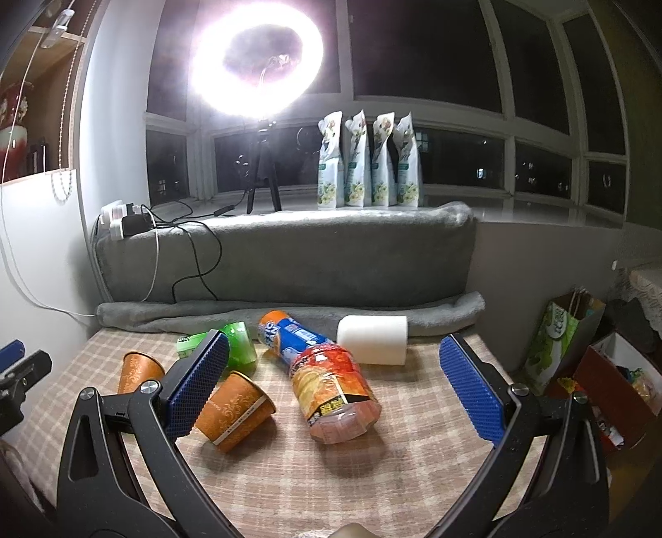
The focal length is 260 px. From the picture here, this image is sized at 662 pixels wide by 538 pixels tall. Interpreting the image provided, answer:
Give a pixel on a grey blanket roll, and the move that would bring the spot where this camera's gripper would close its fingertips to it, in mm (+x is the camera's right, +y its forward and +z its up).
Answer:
(290,311), offset (-71, 288, -46)

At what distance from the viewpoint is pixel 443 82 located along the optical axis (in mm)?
955

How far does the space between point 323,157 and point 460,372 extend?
1.859 feet

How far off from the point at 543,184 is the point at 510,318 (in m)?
1.226

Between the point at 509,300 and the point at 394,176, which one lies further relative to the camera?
the point at 394,176

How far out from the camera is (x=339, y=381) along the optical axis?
0.765ft

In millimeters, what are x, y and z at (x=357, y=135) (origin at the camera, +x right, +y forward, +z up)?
(58, 529, 287)

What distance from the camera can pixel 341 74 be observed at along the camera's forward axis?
93.3cm

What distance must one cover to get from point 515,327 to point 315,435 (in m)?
0.542

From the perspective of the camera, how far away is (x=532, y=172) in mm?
1079

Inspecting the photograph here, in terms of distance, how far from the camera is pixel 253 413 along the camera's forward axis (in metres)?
0.229

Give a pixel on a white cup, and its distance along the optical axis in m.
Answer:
(372, 339), 0.329 m

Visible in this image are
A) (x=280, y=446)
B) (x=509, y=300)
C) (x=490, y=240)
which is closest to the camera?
(x=280, y=446)

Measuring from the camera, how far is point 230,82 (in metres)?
0.406

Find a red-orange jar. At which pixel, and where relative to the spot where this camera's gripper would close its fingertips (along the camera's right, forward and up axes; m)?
[333,393], offset (0.000, 0.090, -0.089)

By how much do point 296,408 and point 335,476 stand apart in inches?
4.35

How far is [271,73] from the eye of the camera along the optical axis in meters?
0.417

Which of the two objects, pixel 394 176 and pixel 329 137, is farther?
pixel 394 176

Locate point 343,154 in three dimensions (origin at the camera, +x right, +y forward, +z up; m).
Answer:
(0.026, 0.549, 0.244)

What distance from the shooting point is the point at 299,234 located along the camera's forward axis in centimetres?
41.6
